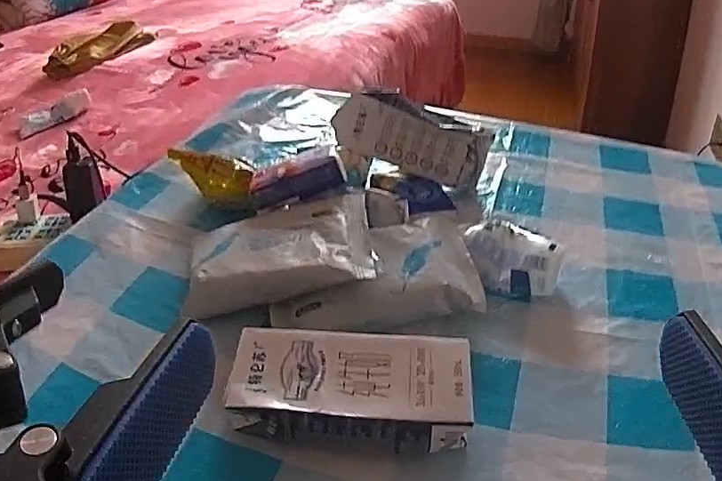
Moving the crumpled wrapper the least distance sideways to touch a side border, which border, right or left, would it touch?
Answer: Right.
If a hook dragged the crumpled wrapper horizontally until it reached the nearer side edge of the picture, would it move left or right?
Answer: Right.
